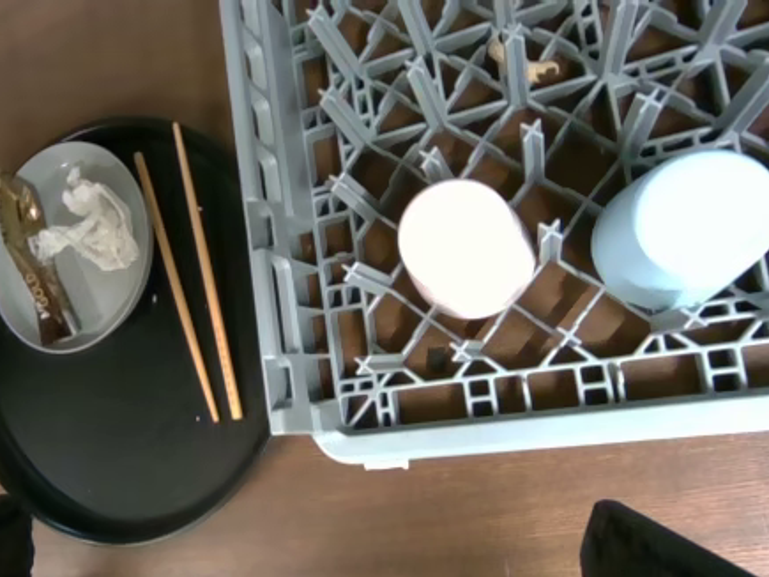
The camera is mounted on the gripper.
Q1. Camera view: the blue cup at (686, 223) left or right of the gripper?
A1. Right, I think.

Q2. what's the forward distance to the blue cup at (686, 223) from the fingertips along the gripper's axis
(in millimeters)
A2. Around 175 millimeters forward.

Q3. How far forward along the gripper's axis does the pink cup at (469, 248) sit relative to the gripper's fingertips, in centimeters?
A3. It's 20.4 centimeters.

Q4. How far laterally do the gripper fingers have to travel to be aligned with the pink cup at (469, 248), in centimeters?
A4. Roughly 8.1 centimeters right for the pink cup at (469, 248).

